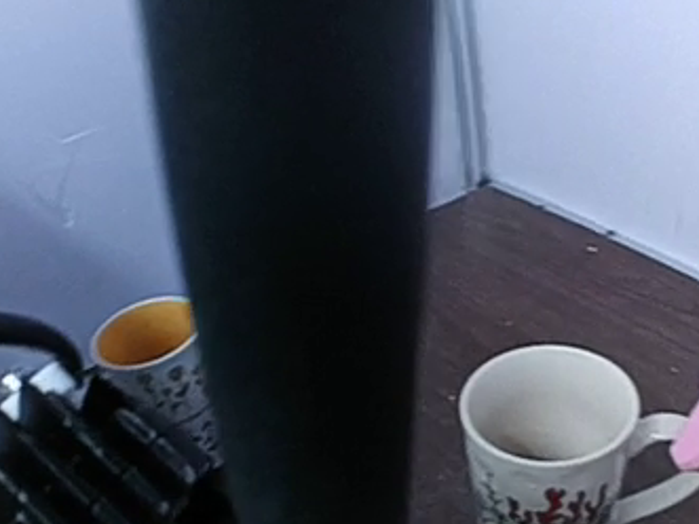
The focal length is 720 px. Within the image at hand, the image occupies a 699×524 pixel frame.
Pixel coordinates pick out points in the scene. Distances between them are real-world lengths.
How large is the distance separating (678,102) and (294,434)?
707 mm

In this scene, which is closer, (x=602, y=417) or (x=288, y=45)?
(x=288, y=45)

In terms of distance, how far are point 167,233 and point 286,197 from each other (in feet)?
2.461

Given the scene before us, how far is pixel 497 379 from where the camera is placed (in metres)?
0.387

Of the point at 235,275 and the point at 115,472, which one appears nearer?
the point at 235,275

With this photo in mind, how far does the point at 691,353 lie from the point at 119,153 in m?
0.574

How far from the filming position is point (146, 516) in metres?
0.076

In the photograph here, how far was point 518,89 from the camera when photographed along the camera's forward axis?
83.6 cm

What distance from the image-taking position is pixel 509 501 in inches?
13.54

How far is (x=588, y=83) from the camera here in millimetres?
735

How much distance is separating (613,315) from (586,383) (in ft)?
0.898

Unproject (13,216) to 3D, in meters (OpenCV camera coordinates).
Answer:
(-0.331, -0.050, 0.656)

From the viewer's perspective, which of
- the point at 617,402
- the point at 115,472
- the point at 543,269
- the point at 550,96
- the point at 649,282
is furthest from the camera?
the point at 550,96

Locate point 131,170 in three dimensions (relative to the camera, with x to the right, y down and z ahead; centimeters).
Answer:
(-22.2, -9.7, 71.1)

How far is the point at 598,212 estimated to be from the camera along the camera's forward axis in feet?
2.594

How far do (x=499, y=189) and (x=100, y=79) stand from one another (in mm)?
493

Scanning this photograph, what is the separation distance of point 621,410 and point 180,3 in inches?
14.53

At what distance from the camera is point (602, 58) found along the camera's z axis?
707mm

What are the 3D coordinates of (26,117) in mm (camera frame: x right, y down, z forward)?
(-308, -144, 633)

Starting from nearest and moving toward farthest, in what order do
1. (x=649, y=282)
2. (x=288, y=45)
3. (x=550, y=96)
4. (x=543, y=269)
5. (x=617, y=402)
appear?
(x=288, y=45) → (x=617, y=402) → (x=649, y=282) → (x=543, y=269) → (x=550, y=96)

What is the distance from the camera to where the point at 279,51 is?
29 millimetres

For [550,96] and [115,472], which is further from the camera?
[550,96]

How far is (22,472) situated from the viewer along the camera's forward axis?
0.074 m
